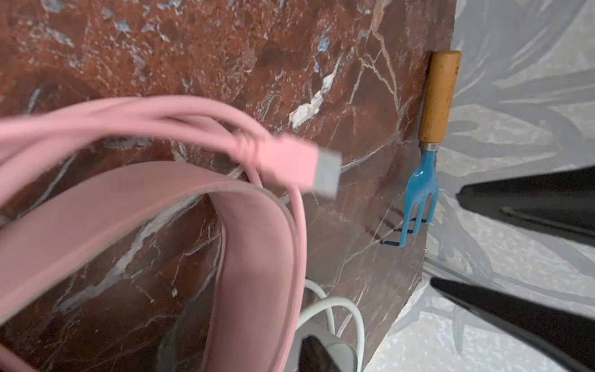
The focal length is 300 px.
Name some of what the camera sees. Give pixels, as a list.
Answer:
- pink headband (247, 268)

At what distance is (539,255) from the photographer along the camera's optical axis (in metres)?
0.525

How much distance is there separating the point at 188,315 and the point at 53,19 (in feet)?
0.491

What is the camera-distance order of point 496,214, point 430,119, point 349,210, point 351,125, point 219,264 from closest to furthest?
point 496,214
point 219,264
point 351,125
point 349,210
point 430,119

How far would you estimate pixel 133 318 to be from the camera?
13.9 cm

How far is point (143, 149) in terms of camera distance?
116mm

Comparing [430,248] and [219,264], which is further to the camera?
[430,248]

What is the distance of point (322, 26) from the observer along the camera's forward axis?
17.9 centimetres

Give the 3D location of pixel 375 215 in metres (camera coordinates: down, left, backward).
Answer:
(0.028, -0.077, -0.343)

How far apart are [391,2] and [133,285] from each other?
0.787 ft

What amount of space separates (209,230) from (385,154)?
0.201m

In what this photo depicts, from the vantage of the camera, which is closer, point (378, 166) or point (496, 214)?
point (496, 214)

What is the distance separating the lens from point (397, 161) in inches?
13.41

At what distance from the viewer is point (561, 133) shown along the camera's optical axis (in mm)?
412

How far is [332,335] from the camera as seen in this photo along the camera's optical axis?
0.250m

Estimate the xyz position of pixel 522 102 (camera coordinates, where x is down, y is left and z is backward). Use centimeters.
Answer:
(-9.2, -25.2, -41.2)

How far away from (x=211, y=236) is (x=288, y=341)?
0.205 feet

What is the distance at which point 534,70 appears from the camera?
0.386m
